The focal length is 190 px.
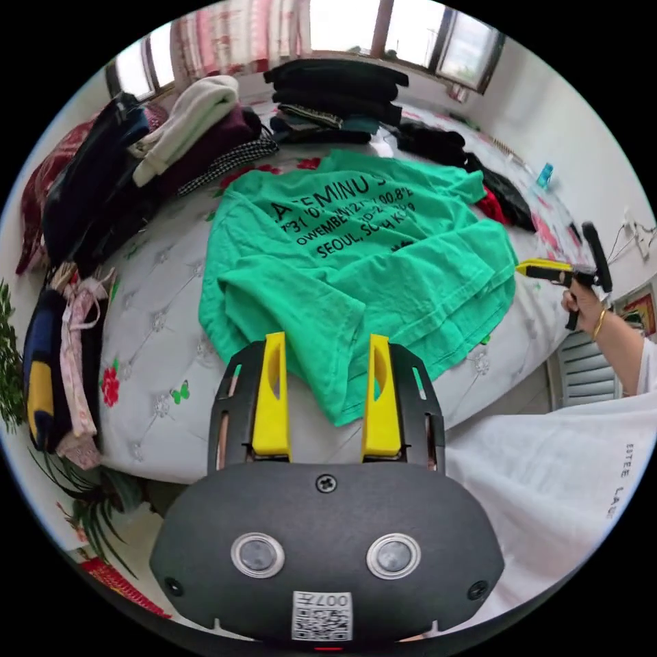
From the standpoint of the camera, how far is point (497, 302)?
0.272m

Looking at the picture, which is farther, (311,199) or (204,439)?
(311,199)

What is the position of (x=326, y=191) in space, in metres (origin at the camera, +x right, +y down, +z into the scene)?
(-0.011, -0.286, 0.323)

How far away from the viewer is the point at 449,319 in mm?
258

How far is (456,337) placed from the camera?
250 mm

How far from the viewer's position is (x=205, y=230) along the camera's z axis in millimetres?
310

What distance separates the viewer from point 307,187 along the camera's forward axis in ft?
1.054

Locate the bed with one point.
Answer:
(157, 301)

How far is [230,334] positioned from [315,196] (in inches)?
11.94

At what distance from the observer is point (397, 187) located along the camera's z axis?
1.084 ft

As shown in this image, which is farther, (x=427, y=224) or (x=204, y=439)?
(x=427, y=224)

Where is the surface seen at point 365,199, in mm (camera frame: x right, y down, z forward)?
(67, -273, 328)

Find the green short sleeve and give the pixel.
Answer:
[356, 266]

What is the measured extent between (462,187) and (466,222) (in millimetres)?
159

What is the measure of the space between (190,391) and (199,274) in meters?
0.200

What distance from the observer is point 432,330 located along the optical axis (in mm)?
246

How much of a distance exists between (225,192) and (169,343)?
327mm

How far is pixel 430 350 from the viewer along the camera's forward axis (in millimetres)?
247
